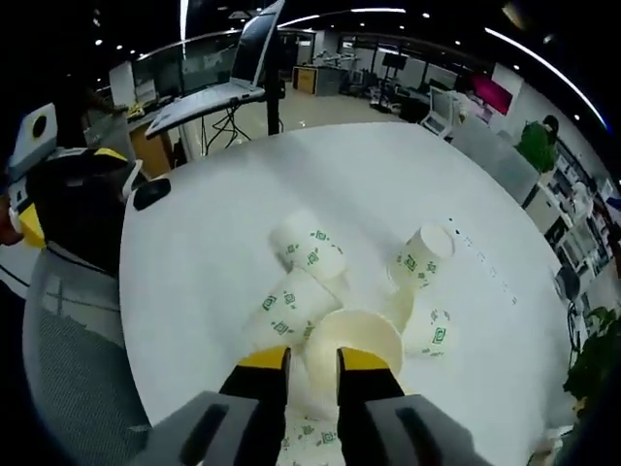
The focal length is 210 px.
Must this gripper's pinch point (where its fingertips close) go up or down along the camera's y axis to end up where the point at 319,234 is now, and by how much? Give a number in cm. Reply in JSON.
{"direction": "up", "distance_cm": 7.0}

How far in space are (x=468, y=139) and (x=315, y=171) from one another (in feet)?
2.645

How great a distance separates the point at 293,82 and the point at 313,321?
568.4 cm

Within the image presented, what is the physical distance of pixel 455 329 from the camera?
0.174 meters

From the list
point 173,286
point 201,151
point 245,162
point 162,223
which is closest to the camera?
point 173,286

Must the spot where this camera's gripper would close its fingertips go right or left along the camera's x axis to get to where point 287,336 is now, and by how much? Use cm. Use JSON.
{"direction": "left", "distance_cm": 3.2}

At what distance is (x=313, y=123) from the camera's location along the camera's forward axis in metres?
2.386

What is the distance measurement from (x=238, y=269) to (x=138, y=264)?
0.190 metres

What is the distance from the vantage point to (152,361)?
6.72 inches

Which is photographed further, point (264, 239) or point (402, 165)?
point (402, 165)

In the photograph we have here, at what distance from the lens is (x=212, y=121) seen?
2.425 m

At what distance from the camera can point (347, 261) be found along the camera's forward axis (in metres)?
0.284

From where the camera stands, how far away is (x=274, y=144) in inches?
19.25

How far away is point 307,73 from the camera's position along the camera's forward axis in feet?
10.900

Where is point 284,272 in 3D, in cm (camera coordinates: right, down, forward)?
(-3.4, 3.3, 26.8)

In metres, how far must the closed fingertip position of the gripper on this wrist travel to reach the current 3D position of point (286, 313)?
0.057

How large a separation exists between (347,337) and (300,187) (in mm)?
300

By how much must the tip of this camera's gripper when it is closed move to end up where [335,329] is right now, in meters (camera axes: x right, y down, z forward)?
(0.007, 0.006, 0.016)

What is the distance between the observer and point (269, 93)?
1.502 feet

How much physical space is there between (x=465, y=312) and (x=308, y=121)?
287.7cm

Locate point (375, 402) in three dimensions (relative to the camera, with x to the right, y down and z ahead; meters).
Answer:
(0.024, 0.057, 0.057)

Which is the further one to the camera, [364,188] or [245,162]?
[245,162]

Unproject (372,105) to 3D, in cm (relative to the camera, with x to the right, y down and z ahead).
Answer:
(129.3, -300.6, 339.0)

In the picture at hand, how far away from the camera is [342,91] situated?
3.852 m

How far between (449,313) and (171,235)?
464mm

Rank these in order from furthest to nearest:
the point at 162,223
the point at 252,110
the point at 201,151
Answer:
the point at 252,110 > the point at 201,151 > the point at 162,223

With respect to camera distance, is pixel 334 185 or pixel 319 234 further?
pixel 334 185
